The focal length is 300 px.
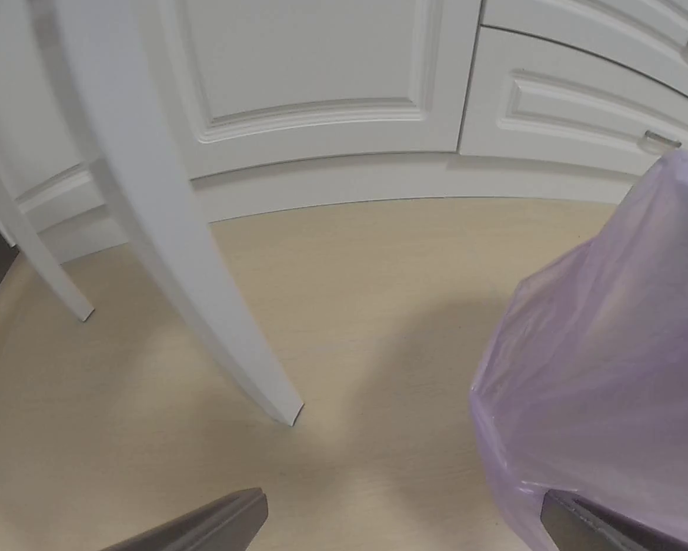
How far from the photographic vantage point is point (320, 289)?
37.6cm

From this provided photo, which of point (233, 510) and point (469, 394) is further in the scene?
point (469, 394)

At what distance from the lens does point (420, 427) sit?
24.3 centimetres

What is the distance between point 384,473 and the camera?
0.713 ft

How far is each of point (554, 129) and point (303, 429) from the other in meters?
0.532

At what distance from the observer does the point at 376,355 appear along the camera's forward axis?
0.990 ft

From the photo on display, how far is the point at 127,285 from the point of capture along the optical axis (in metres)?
0.431

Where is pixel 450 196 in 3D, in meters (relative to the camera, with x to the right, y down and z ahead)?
(0.176, -0.139, 0.502)

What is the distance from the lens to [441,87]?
14.34 inches

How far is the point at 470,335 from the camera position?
1.008ft

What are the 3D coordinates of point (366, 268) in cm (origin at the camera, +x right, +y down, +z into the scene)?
(2.8, -1.0, 39.5)

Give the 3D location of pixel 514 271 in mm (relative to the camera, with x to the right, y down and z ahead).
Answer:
(225, -14, 371)

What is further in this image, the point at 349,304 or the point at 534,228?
the point at 534,228

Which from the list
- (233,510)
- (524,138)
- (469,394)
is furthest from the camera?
(524,138)

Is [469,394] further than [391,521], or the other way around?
[469,394]

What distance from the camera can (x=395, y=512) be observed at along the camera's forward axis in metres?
0.193

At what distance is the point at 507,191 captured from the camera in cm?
48.9

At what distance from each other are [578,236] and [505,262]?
0.572 ft

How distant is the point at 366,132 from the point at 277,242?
195mm

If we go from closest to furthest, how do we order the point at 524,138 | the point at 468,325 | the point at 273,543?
the point at 273,543, the point at 468,325, the point at 524,138

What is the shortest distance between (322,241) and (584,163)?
1.500 ft

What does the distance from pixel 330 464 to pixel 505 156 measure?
0.478 m

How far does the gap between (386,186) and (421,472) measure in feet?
1.338
